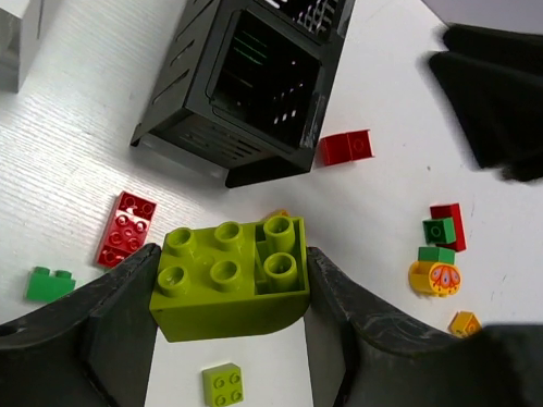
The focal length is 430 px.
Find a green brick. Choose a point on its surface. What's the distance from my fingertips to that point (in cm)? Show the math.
Where the fingertips would meet: at (232, 255), depth ≈ 14.9 cm
Green brick: at (232, 279), depth ≈ 11.4 cm
Forward = object depth - fingertip depth = 11.4 - 14.9 = -3.5 cm
Right of the fingertips ≈ 0.1 cm
Down from the fingertips ≈ 0.2 cm
Distance = sqrt(forward^2 + right^2 + down^2) = sqrt((-3.5)^2 + 0.1^2 + 0.2^2) = 3.5 cm
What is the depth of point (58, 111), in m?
0.35
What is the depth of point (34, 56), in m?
0.34
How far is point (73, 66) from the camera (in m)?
0.36
